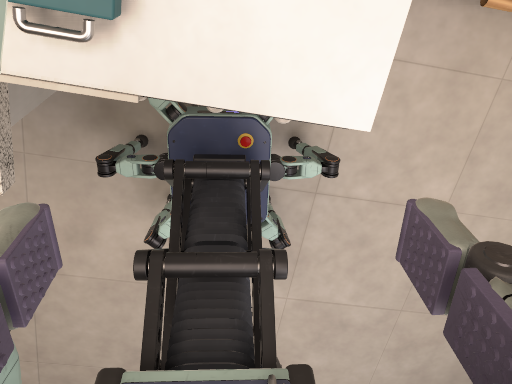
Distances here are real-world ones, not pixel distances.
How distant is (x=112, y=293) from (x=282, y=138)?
101.7cm

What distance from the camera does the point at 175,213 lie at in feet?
3.34

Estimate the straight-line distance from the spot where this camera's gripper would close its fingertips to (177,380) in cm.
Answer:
50.8

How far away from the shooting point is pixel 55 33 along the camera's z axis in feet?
1.97

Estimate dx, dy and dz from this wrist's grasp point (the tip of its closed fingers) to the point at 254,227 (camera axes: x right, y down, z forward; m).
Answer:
(0.004, 0.069, 0.873)

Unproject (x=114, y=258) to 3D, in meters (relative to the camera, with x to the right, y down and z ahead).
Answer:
(-0.593, 0.278, 1.867)

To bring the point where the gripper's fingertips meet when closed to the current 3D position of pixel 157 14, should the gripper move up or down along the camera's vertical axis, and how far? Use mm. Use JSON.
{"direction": "up", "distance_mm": 267}

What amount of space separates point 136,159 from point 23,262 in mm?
1323

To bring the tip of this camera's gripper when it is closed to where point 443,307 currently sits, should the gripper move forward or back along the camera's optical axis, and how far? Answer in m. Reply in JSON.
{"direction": "back", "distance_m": 0.018}

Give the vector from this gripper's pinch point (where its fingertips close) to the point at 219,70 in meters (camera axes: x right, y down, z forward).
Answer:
(-0.049, -0.198, 0.543)

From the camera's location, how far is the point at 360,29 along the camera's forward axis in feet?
2.18

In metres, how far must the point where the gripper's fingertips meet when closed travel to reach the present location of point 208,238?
0.86

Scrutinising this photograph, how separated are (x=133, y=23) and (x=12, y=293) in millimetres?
609

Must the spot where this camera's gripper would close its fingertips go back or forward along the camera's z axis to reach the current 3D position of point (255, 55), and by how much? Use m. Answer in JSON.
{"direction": "forward", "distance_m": 0.535}

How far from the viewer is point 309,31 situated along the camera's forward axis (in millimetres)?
662

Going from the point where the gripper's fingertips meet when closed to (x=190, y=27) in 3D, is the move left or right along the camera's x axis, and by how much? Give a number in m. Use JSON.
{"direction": "left", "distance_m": 0.088}

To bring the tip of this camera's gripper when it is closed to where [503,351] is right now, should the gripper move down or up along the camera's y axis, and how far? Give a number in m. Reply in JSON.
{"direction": "down", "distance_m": 0.021}

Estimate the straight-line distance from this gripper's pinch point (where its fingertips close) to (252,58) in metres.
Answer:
0.58

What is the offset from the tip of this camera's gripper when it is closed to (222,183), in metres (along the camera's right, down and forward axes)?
(-0.085, -0.035, 1.083)

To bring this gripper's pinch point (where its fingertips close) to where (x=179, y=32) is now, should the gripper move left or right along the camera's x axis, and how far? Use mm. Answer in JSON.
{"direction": "left", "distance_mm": 105}
